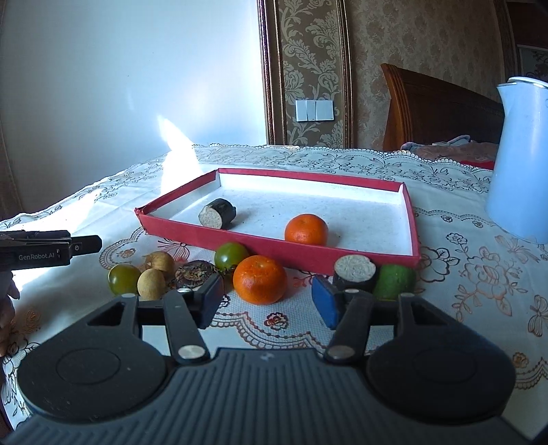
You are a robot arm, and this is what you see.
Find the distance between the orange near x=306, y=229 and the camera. About 23.9 centimeters.
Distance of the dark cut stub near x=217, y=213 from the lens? It's 29.4 centimeters away.
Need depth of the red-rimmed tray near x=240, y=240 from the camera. It's roughly 24.2 centimeters from the lens.
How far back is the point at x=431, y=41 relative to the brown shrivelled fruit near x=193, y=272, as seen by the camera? Roughly 84.0 centimeters farther from the camera.
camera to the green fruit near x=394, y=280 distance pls It's about 16.6 centimeters away.
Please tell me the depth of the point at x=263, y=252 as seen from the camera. Its depth is about 23.8 centimeters.
